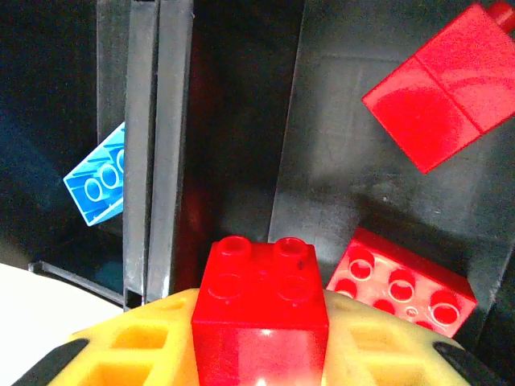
1. How far in the gripper's pointing direction does the blue brick lie beyond the fingertips? Report lengths in m.
0.089 meters
2. The gripper must shift which way to line up with the blue brick, left or right?
Left
